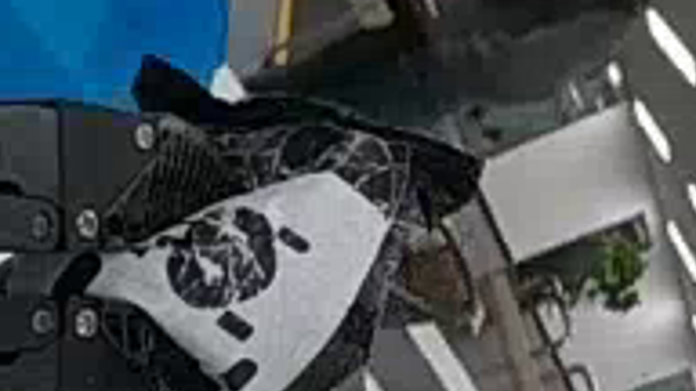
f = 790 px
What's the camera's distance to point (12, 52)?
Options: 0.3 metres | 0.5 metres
0.5 metres

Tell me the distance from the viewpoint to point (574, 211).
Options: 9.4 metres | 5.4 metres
9.4 metres

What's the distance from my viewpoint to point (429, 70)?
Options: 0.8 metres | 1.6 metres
1.6 metres

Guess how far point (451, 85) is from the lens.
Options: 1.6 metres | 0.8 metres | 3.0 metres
1.6 metres

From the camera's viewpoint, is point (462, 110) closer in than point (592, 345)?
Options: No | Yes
Yes

